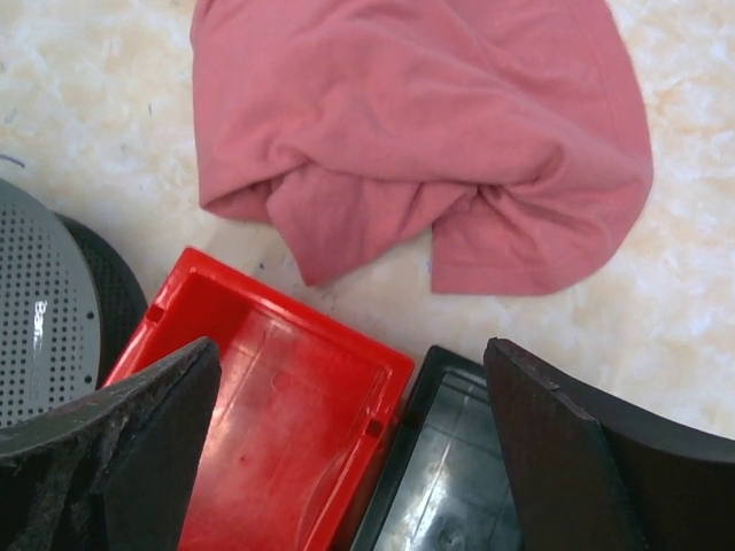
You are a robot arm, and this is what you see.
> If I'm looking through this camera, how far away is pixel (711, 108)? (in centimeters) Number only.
34.1
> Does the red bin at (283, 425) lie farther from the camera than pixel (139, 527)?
Yes
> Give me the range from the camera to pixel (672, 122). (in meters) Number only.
0.338
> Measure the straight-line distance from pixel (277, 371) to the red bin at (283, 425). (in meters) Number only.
0.031
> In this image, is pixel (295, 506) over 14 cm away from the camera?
Yes
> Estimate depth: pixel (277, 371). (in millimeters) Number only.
295
